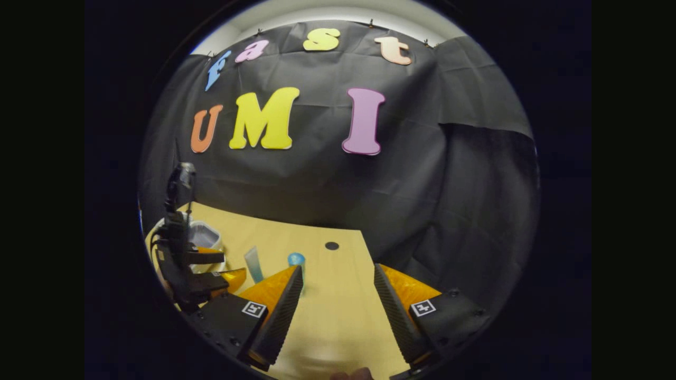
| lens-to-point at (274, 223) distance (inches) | 31 |
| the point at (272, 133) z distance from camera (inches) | 26 |
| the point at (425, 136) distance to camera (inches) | 27 |
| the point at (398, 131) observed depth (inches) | 26 |
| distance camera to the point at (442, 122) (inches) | 25 |
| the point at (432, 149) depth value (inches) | 27 |
